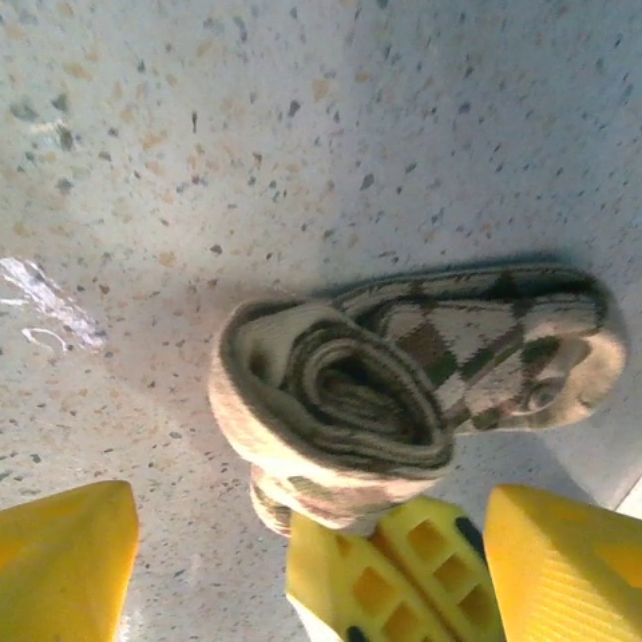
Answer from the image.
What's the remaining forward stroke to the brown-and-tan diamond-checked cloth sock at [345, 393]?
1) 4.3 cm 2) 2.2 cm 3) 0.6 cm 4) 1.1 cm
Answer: 1
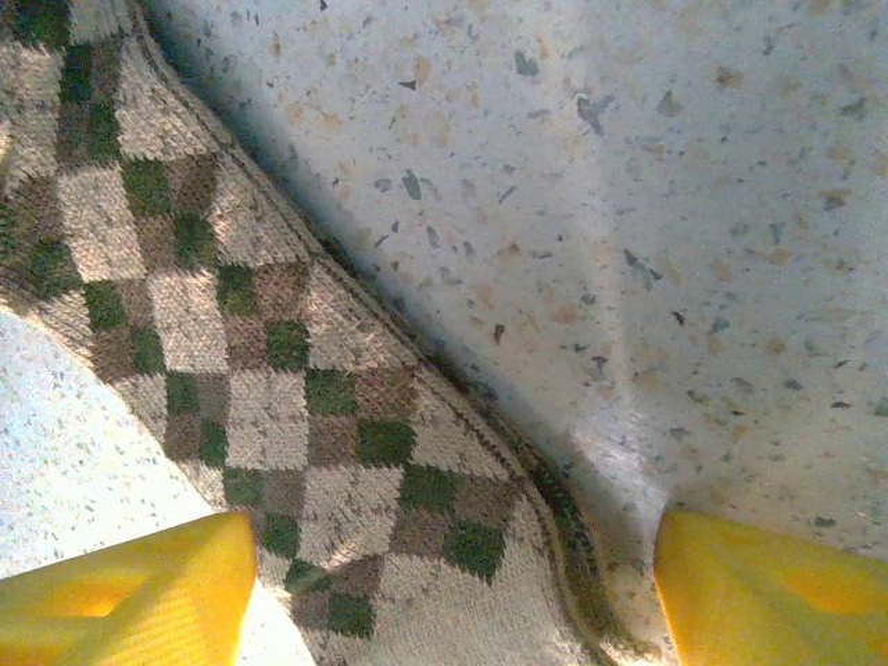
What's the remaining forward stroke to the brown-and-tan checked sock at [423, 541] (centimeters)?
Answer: 0.9 cm
